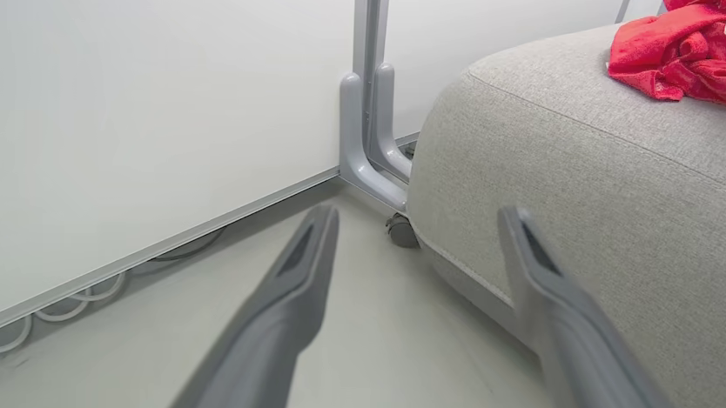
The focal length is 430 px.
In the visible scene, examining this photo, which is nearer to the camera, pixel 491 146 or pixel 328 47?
pixel 491 146

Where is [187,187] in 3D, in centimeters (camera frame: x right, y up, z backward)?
(-22.2, 2.2, -58.4)

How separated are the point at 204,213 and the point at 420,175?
1.004ft

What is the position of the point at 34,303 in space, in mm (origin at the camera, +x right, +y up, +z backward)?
(-366, -111, -528)

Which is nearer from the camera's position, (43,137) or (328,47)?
(43,137)

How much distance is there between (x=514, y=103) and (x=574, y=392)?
0.390 m

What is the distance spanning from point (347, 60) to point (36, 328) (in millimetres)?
539

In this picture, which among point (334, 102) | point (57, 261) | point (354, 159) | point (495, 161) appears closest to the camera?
point (495, 161)

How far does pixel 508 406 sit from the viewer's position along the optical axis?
495 mm

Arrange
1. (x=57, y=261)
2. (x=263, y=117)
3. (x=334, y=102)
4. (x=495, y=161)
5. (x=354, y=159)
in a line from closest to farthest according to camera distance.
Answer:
(x=495, y=161)
(x=57, y=261)
(x=263, y=117)
(x=334, y=102)
(x=354, y=159)

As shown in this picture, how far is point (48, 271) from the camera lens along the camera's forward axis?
1.708ft

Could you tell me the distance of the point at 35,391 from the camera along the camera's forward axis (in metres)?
0.520

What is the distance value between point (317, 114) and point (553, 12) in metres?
0.735

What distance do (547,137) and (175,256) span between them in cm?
56.6

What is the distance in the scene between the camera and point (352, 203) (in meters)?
0.811

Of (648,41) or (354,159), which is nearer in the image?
(648,41)

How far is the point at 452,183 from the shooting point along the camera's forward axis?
47.5 centimetres

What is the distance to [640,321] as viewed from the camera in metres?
0.340

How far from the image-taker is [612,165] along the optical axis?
0.334 meters

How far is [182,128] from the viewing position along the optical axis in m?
0.539

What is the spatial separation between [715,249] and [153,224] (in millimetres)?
601

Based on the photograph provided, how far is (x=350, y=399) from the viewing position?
50.8cm

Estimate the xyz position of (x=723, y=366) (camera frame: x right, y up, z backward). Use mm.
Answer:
(282, -130, -294)
